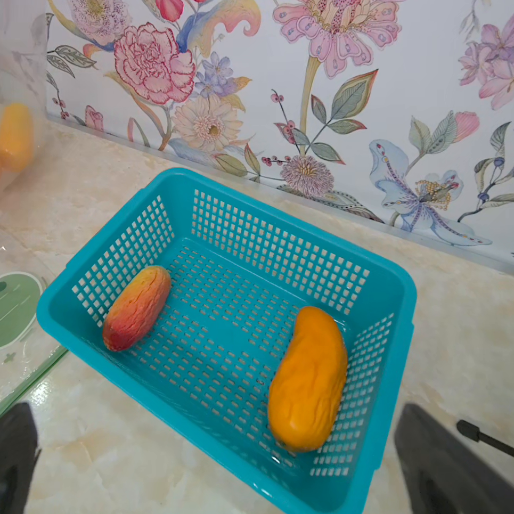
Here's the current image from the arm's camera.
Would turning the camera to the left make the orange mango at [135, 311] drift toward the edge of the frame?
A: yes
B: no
B

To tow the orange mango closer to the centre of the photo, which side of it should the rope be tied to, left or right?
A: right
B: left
A

